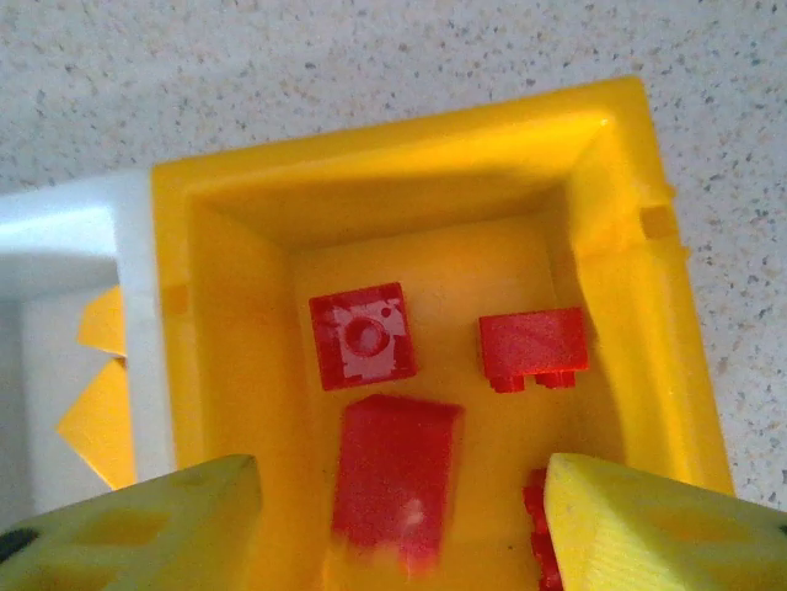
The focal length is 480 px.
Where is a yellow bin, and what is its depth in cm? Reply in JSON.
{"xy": [531, 203], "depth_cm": 16.8}
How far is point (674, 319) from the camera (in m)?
0.10
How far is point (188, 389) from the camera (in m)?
0.11
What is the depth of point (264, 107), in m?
0.20
